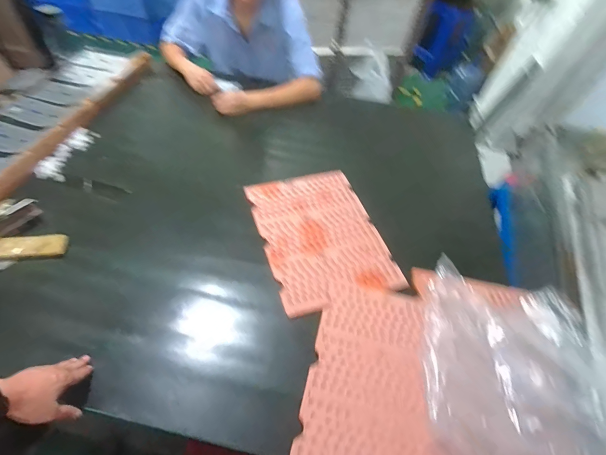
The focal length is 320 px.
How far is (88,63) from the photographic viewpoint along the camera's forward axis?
1.154 meters

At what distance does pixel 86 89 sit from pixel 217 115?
424 millimetres

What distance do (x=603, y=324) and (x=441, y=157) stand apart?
2.061ft

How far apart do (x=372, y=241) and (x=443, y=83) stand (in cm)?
195.0

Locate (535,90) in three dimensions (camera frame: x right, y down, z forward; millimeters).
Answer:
(1167, -684, 1713)

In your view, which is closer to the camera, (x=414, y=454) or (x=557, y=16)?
(x=414, y=454)

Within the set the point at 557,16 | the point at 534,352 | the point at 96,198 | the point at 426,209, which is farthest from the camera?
the point at 557,16

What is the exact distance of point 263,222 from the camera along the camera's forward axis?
31.40 inches

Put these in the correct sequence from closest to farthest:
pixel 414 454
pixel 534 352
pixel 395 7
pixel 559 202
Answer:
pixel 414 454 < pixel 534 352 < pixel 559 202 < pixel 395 7

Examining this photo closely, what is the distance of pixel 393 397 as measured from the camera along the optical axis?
577 millimetres

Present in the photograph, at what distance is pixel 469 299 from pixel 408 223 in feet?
1.632

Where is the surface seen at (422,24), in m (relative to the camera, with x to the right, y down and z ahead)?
(0.716, -1.221, 2.036)

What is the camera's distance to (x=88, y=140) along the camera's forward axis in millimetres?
904

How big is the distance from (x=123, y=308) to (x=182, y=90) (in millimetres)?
767

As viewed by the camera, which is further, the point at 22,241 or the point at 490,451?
the point at 22,241

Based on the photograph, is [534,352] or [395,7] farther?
[395,7]

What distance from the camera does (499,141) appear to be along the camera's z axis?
1.888 m

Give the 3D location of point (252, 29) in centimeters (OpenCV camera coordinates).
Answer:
(-16.8, -64.6, 107.4)

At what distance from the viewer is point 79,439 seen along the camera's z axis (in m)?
1.066

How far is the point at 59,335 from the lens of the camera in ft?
1.898

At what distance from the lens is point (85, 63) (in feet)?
3.780

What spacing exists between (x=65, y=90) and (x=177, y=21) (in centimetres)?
44.4

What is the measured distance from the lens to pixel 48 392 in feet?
1.454
